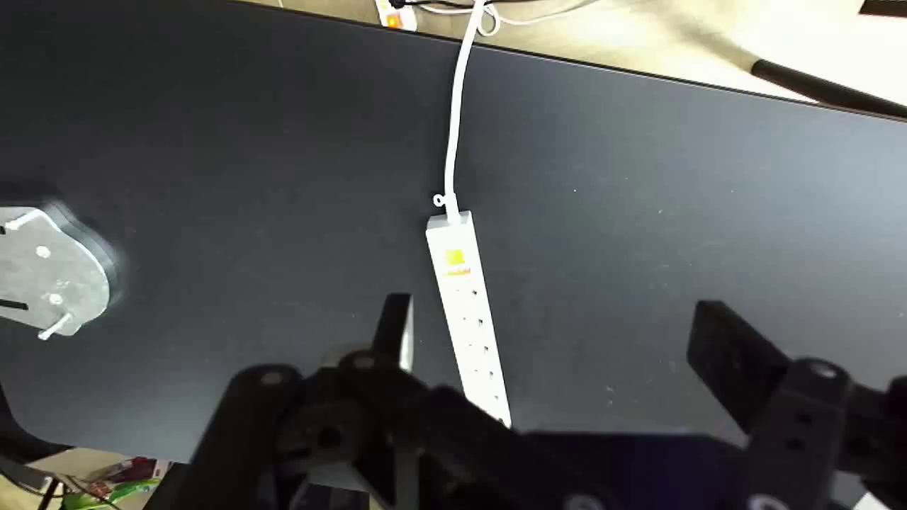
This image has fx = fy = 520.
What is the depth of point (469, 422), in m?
0.09
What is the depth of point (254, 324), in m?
0.69
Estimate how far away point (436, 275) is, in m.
0.64
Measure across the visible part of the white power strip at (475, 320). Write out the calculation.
Physical span ≈ 5.4 cm
Edges: (448, 326), (491, 317)
Span in pixels = sqrt((491 - 448)^2 + (326 - 317)^2) = 44 px
